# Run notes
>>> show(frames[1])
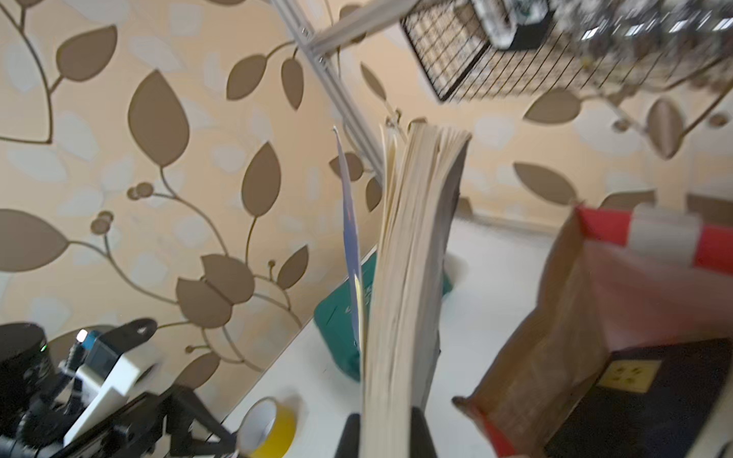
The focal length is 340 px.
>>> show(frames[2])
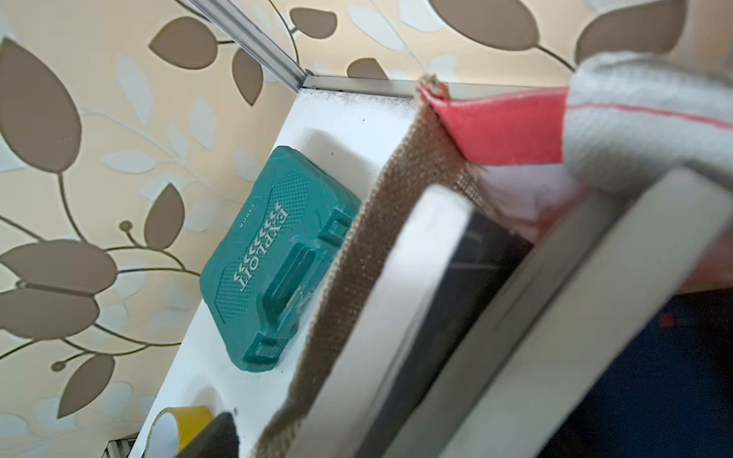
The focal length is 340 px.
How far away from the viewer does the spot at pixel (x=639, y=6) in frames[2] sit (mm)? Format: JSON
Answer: {"result_mm": 244}
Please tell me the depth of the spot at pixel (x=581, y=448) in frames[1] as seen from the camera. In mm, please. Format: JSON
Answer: {"result_mm": 270}
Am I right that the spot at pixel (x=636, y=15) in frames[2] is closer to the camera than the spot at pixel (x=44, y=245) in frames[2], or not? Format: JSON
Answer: {"result": true}
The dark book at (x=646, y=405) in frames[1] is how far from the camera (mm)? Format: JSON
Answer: {"result_mm": 249}
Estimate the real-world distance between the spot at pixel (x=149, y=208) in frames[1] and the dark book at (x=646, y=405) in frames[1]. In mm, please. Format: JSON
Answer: {"result_mm": 772}
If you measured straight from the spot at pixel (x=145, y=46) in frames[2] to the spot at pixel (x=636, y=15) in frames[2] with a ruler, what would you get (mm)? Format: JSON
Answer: {"result_mm": 625}
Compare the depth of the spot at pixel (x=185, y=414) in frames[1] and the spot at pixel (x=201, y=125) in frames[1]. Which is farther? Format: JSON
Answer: {"result": "spot at pixel (x=201, y=125) in frames[1]"}
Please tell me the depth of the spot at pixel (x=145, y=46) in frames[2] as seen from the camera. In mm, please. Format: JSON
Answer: {"result_mm": 546}
